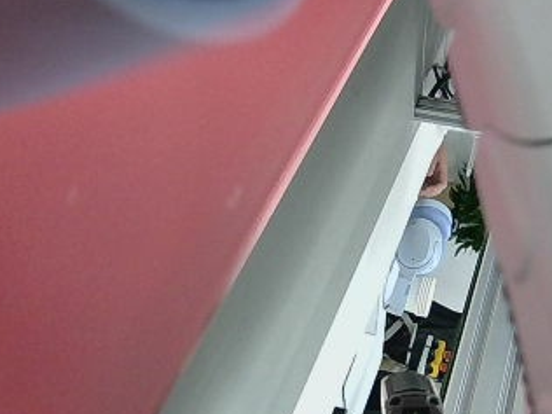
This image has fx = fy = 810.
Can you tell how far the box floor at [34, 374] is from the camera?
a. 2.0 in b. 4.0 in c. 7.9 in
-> c.
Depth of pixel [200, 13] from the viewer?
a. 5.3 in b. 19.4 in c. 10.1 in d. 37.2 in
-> a.
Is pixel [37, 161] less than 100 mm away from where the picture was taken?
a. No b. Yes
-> a.
